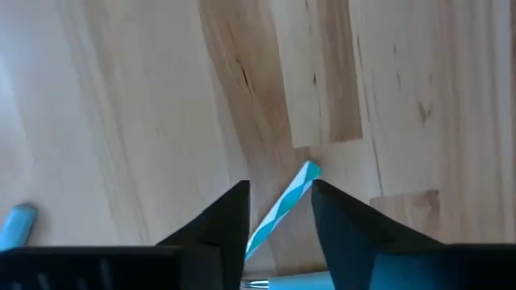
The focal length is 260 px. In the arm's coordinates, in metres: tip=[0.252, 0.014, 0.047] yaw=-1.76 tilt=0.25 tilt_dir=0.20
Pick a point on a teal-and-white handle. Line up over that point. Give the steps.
Teal-and-white handle: at (309, 173)
Where the gripper would land: (284, 167)
Gap right in the picture ≈ 0.015 m
Gap up in the picture ≈ -0.002 m
Picture right, in the arm's axes = (cos(yaw), sin(yaw)) = (cos(-1.76), sin(-1.76)) = (-0.188, -0.982)
Picture up, in the arm's axes = (-sin(yaw), cos(yaw)) = (0.982, -0.188)
Move = gap right × picture right + gap up × picture up = 0.015 × (-0.188, -0.982) + (-0.002) × (0.982, -0.188) = (-0.005, -0.014) m
Goal = tip + move = (0.252, 0.014) + (-0.005, -0.014) = (0.247, 0.000) m
Distance to move = √((-0.005)² + (-0.014)²) = 0.015 m
Lined up to begin with (within 0.02 m)? 0.015 < 0.02, so yes
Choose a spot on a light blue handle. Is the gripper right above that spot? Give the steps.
Light blue handle: at (14, 233)
Where the gripper would land: (284, 167)
Gap right in the picture ≈ -0.187 m
Gap up in the picture ≈ -0.048 m
Picture right, in the arm's axes = (cos(yaw), sin(yaw)) = (cos(-1.76), sin(-1.76)) = (-0.188, -0.982)
Picture up, in the arm's axes = (-sin(yaw), cos(yaw)) = (0.982, -0.188)
Move = gap right × picture right + gap up × picture up = -0.187 × (-0.188, -0.982) + (-0.048) × (0.982, -0.188) = (-0.012, 0.193) m
Goal = tip + move = (0.252, 0.014) + (-0.012, 0.193) = (0.240, 0.207) m
Distance to move = √((-0.012)² + 0.193²) = 0.193 m
Lined up (within 0.02 m)? 0.193 ≥ 0.02, so no
